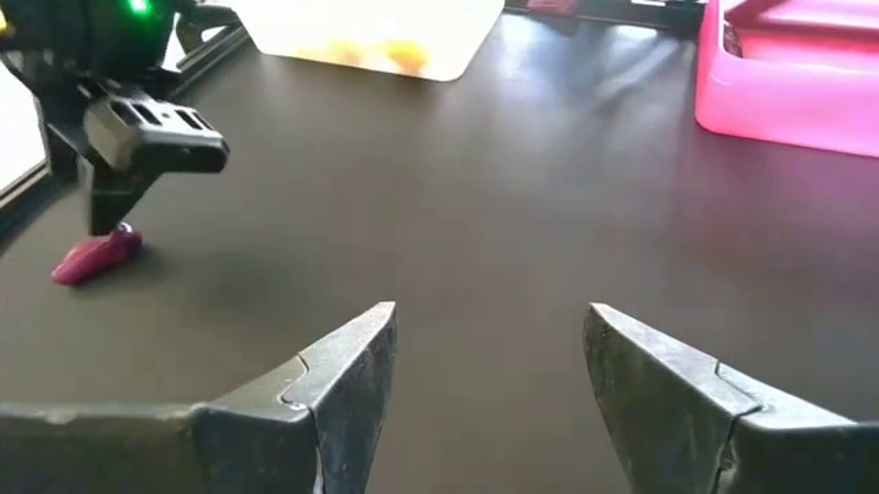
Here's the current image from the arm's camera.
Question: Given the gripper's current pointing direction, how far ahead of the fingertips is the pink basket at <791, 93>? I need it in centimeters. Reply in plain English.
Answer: About 23.6 centimetres.

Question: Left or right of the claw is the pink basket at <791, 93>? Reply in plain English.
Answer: Easy: right.

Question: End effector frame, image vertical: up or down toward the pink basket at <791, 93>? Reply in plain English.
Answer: Up, as the camera sees it.

